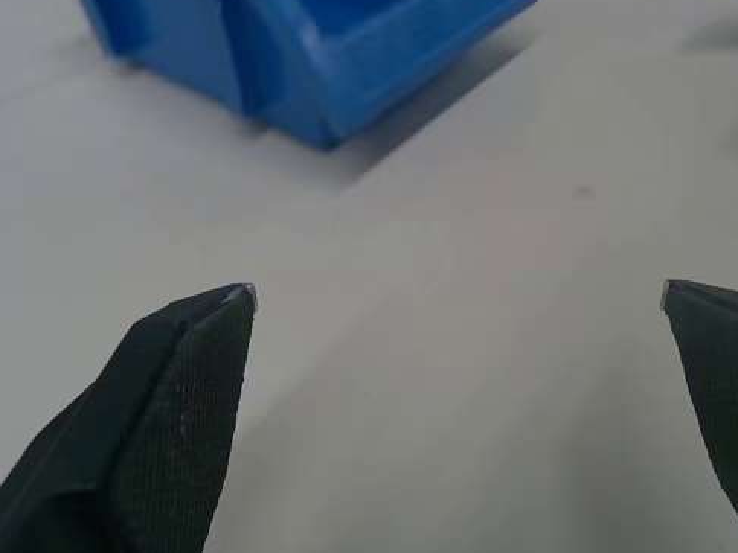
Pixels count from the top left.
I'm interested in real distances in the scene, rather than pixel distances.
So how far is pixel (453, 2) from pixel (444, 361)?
about 0.147 meters
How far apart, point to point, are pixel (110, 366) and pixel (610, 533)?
about 0.093 meters
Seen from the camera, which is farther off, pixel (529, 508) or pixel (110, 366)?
pixel (529, 508)
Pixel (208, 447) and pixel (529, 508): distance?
about 0.072 meters
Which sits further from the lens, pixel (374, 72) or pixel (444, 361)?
pixel (374, 72)
